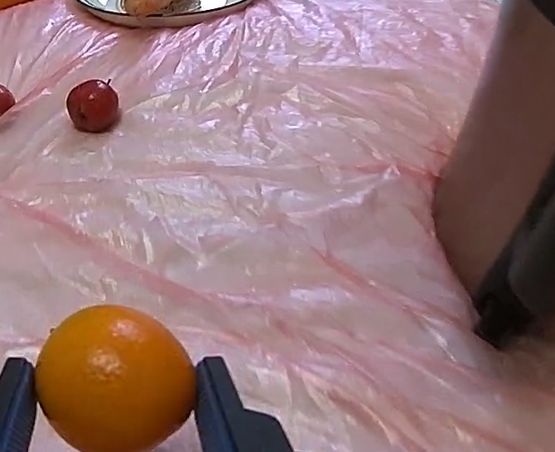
1. distance from camera to point (335, 151), in mm? Write numbers in words.
Two hundred ninety-nine millimetres
2. Estimate the depth separation of point (219, 342) relative to point (70, 421). In mm, please. Write numbers in words.
One hundred seven millimetres
3. What's the distance from my viewpoint to point (96, 265), in mm? Write numbers in words.
Two hundred thirty millimetres
4. How far is point (279, 313) from me, looking through this camera, in mm? Write numbers in words.
Two hundred twenty millimetres
5. the depth at point (417, 217), in mm? Write numbers in words.
Two hundred eighty-six millimetres
6. Measure how far point (507, 256) and point (417, 217) are from each other. In mm, please. Write numbers in words.
Sixty-five millimetres
7. Estimate the real-world distance between point (279, 313) and point (70, 421). In mm, please. Write numbers in words.
One hundred twenty-nine millimetres
